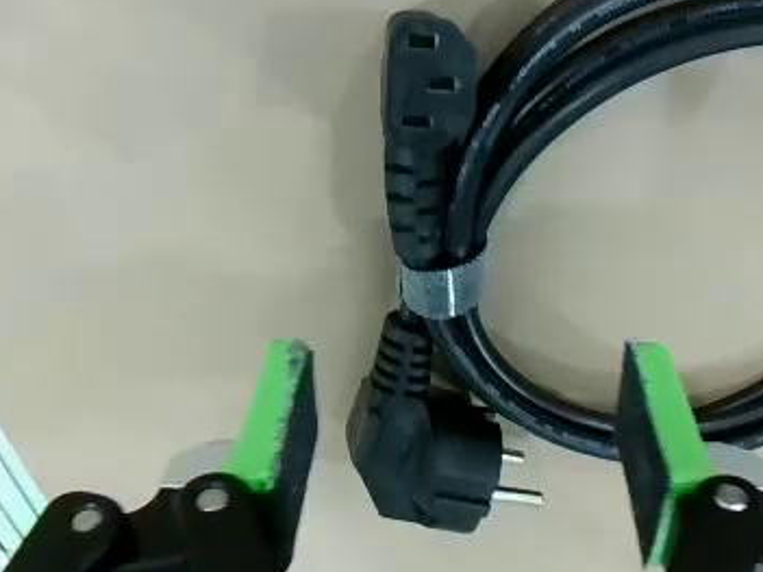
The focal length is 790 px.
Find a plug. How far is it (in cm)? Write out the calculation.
Pixel: (427, 451)
Opposite edges: (363, 483), (469, 404)
Span in pixels = √((469 - 363)² + (483 - 404)²) = 132 px
Physical span ≈ 3.5 cm
Depth = focal length · physical span / span in pixels = 790 · 3.5 / 132 = 20.9 cm
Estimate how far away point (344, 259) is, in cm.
19.7
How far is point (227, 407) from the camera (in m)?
0.23
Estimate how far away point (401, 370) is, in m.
0.19
